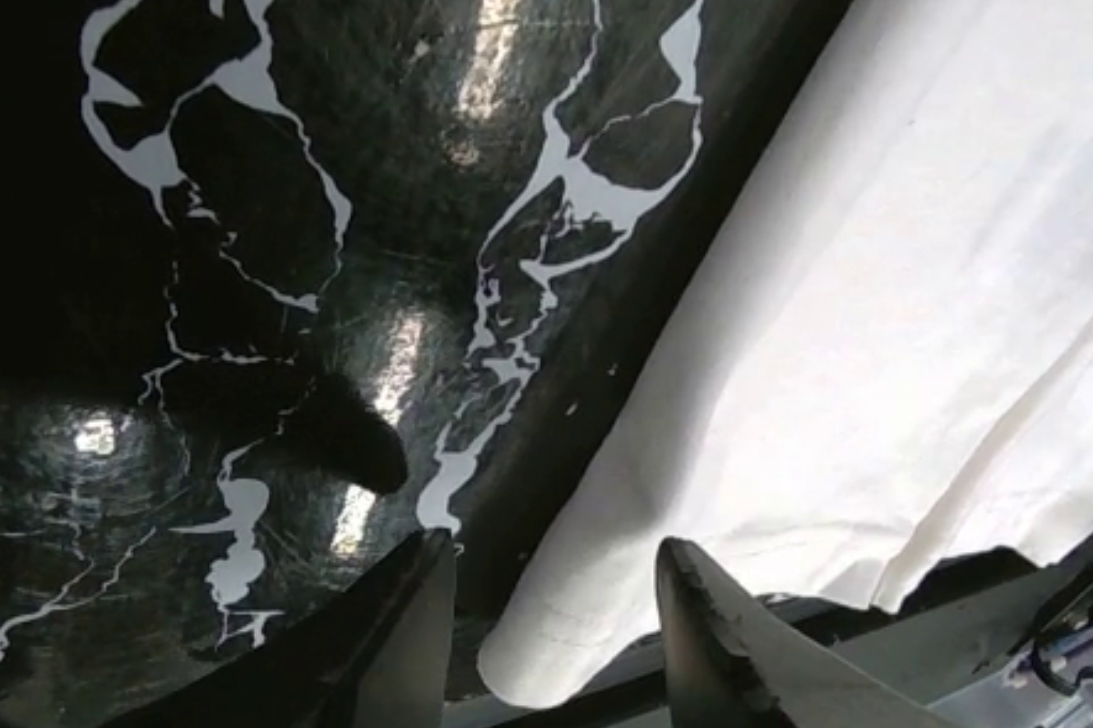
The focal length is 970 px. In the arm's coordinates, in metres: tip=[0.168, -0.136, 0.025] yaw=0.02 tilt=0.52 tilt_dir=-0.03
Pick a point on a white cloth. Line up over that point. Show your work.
White cloth: at (1052, 178)
Spot straight below the gripper: (501, 468)
Gap right in the picture ≈ 0.101 m
Gap up in the picture ≈ 0.029 m
Picture right, in the arm's axes = (cos(yaw), sin(yaw)) = (cos(0.02), sin(0.02)) = (1.000, 0.020)
Picture up, in the arm's axes = (-sin(yaw), cos(yaw)) = (-0.020, 1.000)
Move = gap right × picture right + gap up × picture up = 0.101 × (1.000, 0.020) + 0.029 × (-0.020, 1.000) = (0.100, 0.031) m
New position = tip + move = (0.168, -0.136) + (0.100, 0.031) = (0.268, -0.105) m
Distance to move = √(0.100² + 0.031²) = 0.105 m
Already lined up (within 0.02 m)? 0.105 ≥ 0.02, so no
